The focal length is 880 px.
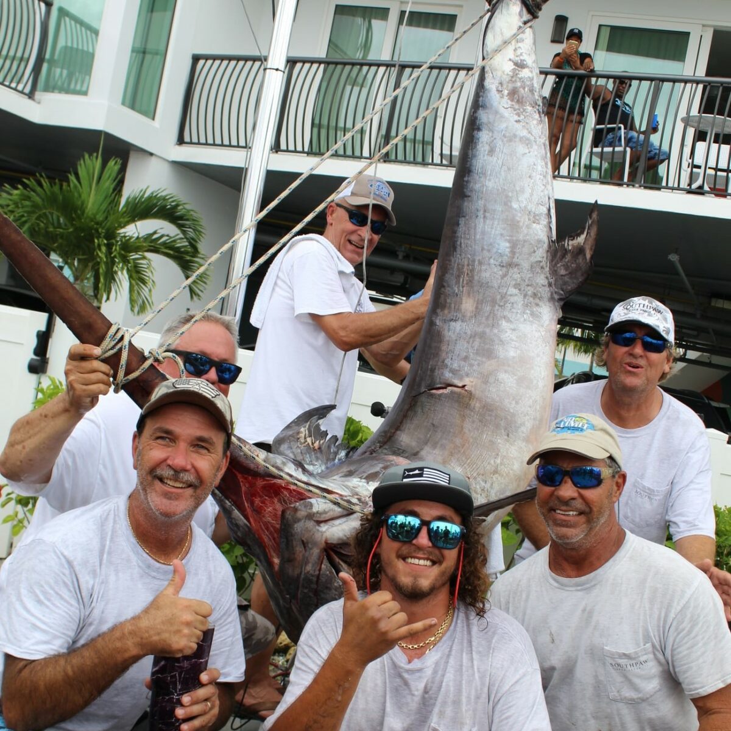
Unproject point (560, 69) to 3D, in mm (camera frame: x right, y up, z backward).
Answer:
(2086, 3177, -9469)

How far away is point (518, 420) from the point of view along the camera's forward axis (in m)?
2.88

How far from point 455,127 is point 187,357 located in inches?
365

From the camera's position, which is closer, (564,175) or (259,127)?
(259,127)

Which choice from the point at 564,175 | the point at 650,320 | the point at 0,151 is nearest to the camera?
the point at 650,320

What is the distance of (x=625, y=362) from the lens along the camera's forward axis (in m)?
3.02

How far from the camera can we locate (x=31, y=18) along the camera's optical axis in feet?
35.1

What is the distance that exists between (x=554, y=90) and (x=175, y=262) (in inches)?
175

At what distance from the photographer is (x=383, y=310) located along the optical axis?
10.2 feet

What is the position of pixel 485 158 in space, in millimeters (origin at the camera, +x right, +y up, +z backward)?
(451, 778, -3314)

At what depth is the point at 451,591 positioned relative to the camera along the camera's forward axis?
220 cm

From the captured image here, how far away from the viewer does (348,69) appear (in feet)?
37.9

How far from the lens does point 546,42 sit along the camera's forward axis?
36.6 ft

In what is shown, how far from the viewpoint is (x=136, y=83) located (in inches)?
405

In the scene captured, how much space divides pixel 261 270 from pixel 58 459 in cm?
1150

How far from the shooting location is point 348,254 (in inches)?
135

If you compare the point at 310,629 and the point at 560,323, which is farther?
the point at 560,323

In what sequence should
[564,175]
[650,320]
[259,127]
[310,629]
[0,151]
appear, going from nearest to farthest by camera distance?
[310,629] → [650,320] → [259,127] → [564,175] → [0,151]

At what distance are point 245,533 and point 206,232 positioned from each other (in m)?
9.37

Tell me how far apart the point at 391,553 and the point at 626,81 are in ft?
28.4

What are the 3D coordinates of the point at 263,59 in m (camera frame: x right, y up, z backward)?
(-0.62, 1.85, -5.32)

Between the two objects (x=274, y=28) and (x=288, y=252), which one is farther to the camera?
(x=274, y=28)

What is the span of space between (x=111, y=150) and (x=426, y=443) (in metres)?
9.12
